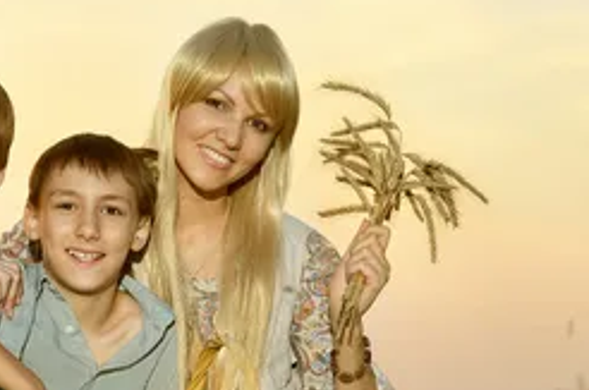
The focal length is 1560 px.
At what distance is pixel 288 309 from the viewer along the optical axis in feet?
13.3

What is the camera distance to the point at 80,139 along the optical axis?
11.7 feet

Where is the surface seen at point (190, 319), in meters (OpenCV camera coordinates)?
(-0.26, 0.31, 3.88)

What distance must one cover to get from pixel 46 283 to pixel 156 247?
1.39 ft

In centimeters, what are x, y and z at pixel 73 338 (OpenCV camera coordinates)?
(-50, 32, 348)

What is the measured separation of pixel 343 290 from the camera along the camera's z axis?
3.84m

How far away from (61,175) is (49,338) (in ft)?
1.20

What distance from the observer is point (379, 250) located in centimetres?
372

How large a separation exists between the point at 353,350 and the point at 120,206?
779 mm

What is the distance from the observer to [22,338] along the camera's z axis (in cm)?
343

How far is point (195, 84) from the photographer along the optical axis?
3.89 meters

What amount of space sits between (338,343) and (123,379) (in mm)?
645

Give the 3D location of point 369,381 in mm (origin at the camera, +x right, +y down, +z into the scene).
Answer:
(193, 477, 4014)

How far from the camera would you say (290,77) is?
3.97 metres

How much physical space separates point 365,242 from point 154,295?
514 mm

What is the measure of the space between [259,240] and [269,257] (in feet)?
0.18

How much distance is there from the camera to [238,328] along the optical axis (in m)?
3.91

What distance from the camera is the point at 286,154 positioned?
4049 millimetres
